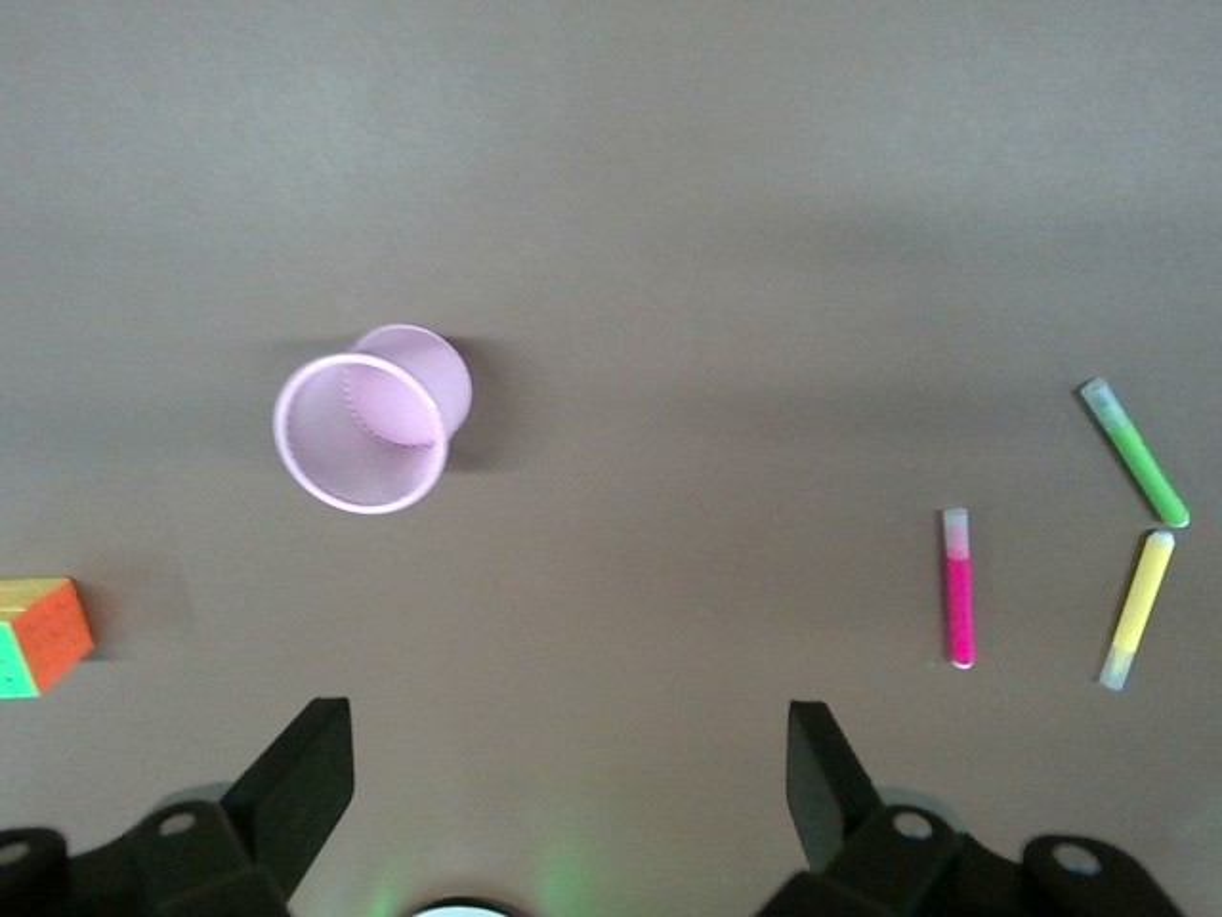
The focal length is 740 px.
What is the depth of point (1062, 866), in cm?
9.4
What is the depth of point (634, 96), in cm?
41.9
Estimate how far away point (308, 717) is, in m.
0.139
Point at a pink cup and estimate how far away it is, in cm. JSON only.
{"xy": [371, 426], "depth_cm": 48.2}
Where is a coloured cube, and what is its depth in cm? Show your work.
Pixel: (41, 637)
Edge pixels: (47, 577), (47, 690)
Size in the image = 690 - 577 = 113 px
Actual size: about 7.8 cm
Distance = focal length * actual size / size in the image = 740 * 7.8 / 113 = 51.1 cm
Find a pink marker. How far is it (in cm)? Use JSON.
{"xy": [959, 591], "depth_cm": 53.1}
